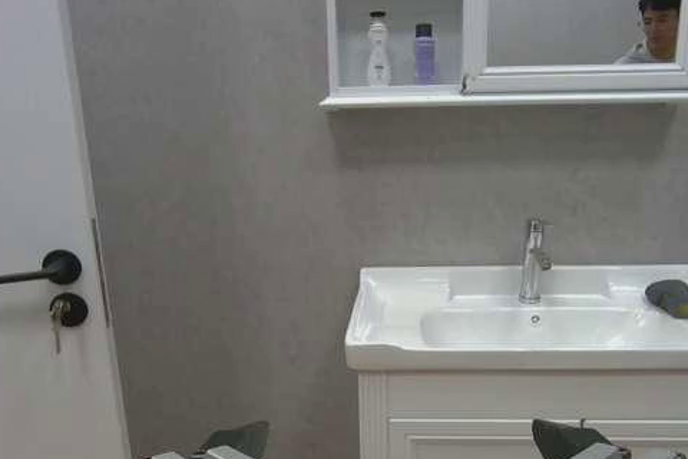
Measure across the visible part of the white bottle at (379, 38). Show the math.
True span: about 14.8 cm
Opposite edges: (379, 12), (379, 86)
Span in the image = 86 - 12 = 74 px
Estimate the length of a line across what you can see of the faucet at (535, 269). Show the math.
True span: about 19.3 cm
Opposite edges: (533, 302), (540, 219)
Span in the image = sqrt((540 - 533)^2 + (302 - 219)^2) = 83 px
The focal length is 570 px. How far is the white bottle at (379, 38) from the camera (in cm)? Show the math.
Depth = focal length * true span / span in the image = 570 * 14.8 / 74 = 114.0 cm
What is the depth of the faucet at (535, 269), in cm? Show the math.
Depth = focal length * true span / span in the image = 570 * 19.3 / 83 = 132.5 cm
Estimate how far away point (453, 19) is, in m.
1.232
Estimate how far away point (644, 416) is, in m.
0.962
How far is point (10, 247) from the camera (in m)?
0.813
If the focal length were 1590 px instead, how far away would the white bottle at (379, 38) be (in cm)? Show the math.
Depth = focal length * true span / span in the image = 1590 * 14.8 / 74 = 318.0 cm
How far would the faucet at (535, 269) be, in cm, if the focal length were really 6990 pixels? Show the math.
Depth = focal length * true span / span in the image = 6990 * 19.3 / 83 = 1625.4 cm
